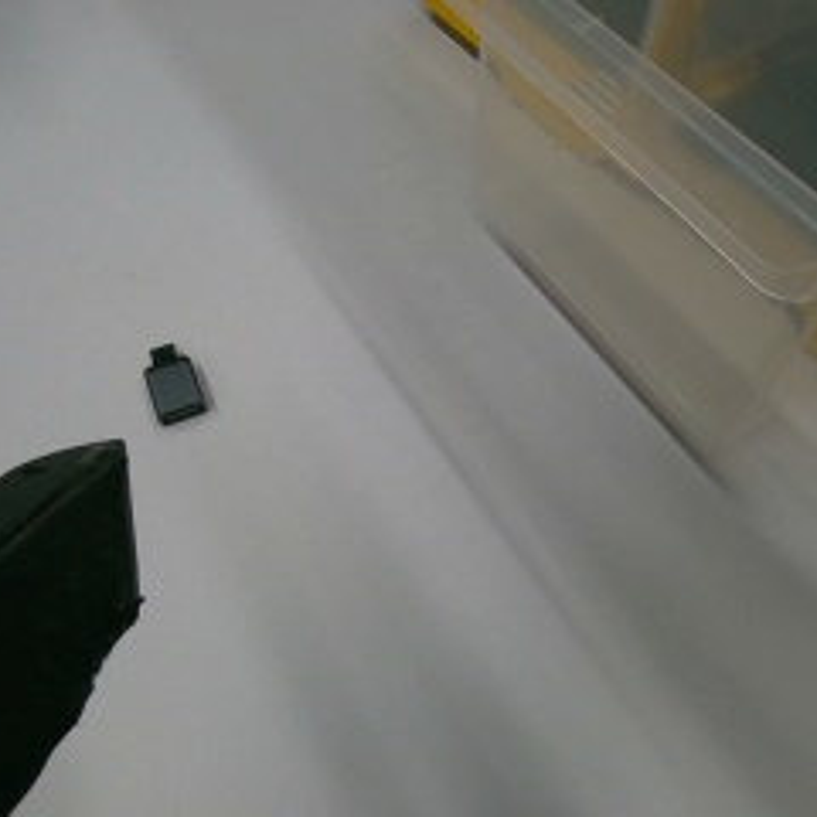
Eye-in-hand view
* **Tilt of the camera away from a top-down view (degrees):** 32
